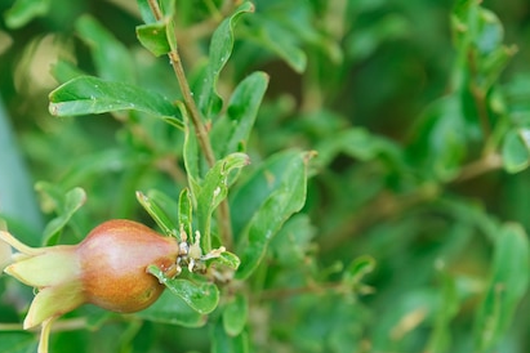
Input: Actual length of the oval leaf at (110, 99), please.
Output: 0.037 m end to end.
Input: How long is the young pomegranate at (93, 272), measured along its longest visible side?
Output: That's around 0.048 m.
